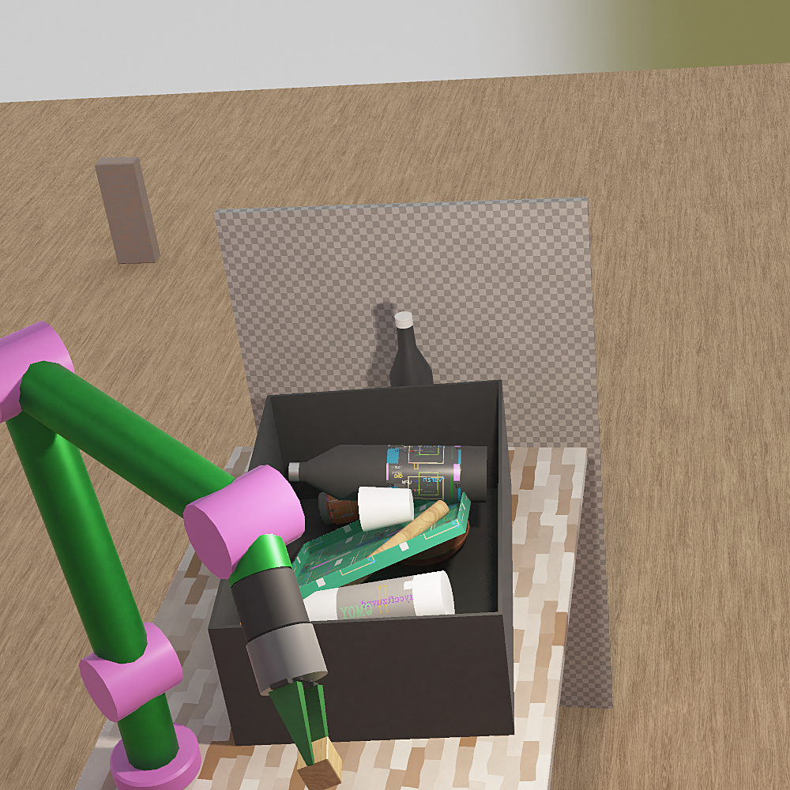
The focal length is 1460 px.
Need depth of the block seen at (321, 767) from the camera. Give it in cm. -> 157 centimetres.
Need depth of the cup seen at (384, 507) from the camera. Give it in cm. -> 221 centimetres.
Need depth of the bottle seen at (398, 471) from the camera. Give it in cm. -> 226 centimetres.
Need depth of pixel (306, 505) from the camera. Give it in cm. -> 258 centimetres.
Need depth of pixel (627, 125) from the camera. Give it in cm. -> 598 centimetres.
